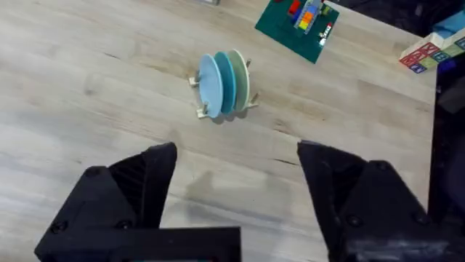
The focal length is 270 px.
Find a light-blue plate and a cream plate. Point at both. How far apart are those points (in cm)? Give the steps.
Light-blue plate: pixel (211, 84), depth ≈ 46.2 cm
Cream plate: pixel (241, 76), depth ≈ 45.3 cm
Offset across the image ≈ 5.4 cm
Depth offset = 46.2 - 45.3 = 0.9 cm
Distance = √(offset across the image² + depth offset²) = √(5.4² + 0.9²) = 5.5 cm
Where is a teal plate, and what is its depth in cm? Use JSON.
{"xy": [227, 80], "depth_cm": 45.1}
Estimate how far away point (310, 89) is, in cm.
59.4
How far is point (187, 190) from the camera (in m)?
0.497
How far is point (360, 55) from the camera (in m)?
0.641
